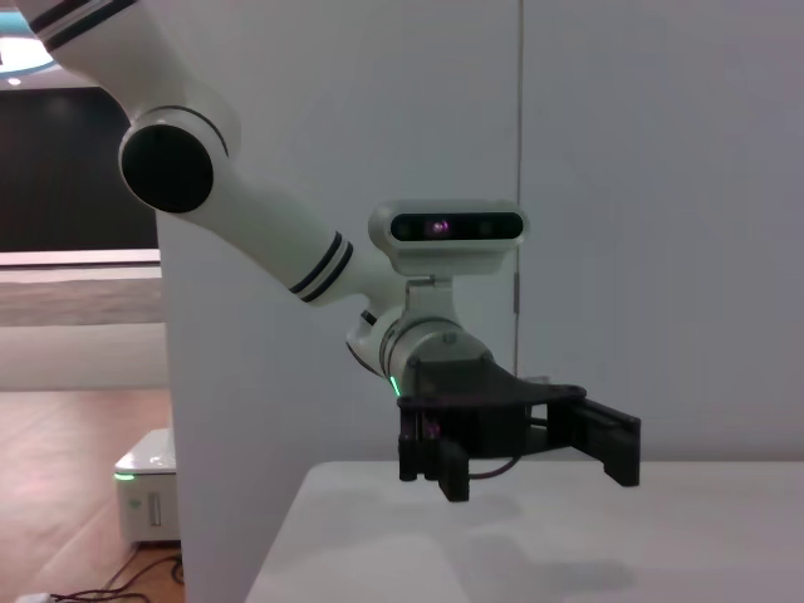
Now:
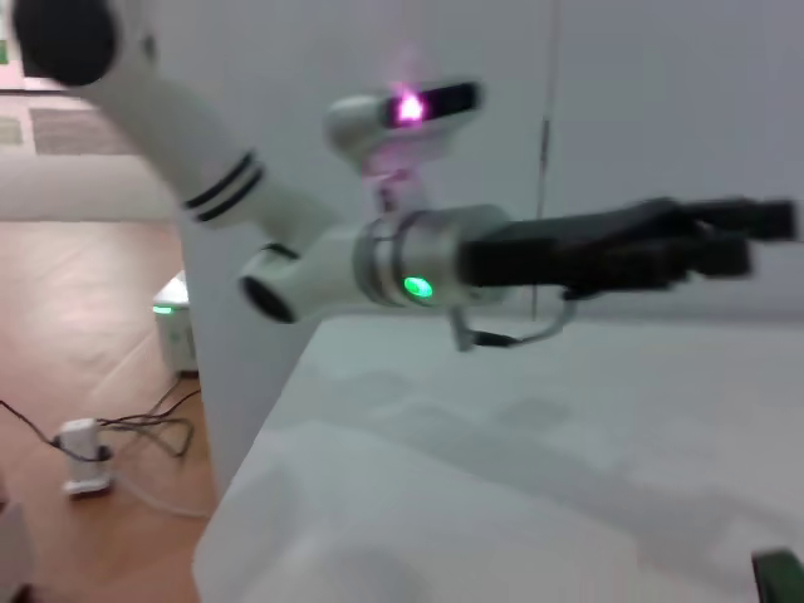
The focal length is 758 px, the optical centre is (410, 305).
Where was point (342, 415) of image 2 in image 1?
[338, 551]
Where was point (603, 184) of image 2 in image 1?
[571, 330]
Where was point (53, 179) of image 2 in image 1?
[14, 349]
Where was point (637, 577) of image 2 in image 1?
out of view
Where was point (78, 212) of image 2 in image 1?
[38, 382]
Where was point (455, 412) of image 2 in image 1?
[448, 545]
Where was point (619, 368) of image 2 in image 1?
[601, 502]
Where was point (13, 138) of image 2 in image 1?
out of view
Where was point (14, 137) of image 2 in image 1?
out of view
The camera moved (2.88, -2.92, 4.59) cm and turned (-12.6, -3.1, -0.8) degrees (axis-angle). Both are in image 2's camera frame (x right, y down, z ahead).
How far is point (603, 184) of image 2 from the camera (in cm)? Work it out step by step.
Match in image 1: (571, 330)
Lens distortion: small
With the camera's turn undone = (571, 330) rotated by (12.6, 3.1, 0.8) degrees = (619, 163)
Parallax in y = 163 - 184 = -21 px
Pixels from centre = 163 - 305 = -142 px
Depth = (focal length * move down - pixels from centre * move ahead) / parallax = (758 * (-2.92) - (-142) * 4.59) / (-21) = (-2213.36 - (-651.78)) / (-21) = -1561.58 / (-21) = 74.4 cm
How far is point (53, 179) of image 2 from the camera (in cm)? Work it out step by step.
Match in image 1: (14, 349)
Lens distortion: small
With the camera's turn undone = (14, 349) rotated by (12.6, 3.1, 0.8) degrees = (61, 177)
Parallax in x = 61 - 53 = 8 px, too small to triangulate
Depth: about 421.3 cm
